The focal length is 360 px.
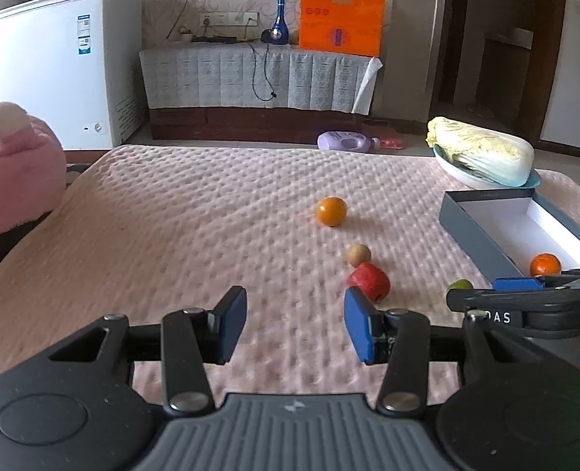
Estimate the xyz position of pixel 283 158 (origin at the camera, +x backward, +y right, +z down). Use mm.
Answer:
(-557, -10, -121)

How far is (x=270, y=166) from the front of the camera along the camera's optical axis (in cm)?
53.3

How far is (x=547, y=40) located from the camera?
6.067 ft

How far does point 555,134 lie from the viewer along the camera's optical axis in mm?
2194

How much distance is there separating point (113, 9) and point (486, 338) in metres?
1.896

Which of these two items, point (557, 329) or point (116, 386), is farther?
point (557, 329)

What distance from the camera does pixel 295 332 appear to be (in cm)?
28.3

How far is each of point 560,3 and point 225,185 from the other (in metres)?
2.766

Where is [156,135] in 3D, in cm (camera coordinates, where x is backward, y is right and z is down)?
(-184.0, -74.3, -54.1)

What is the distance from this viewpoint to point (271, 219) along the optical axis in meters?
0.417

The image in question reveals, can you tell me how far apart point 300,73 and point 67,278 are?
1.601m

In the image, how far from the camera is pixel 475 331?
87 millimetres

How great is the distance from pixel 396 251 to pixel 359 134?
60.04 inches

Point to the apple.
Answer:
[369, 280]

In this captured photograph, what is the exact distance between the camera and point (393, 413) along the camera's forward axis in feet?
0.187

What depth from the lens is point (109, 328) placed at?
8.7cm

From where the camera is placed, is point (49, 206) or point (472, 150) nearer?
point (49, 206)

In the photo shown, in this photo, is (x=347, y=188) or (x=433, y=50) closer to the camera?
(x=347, y=188)
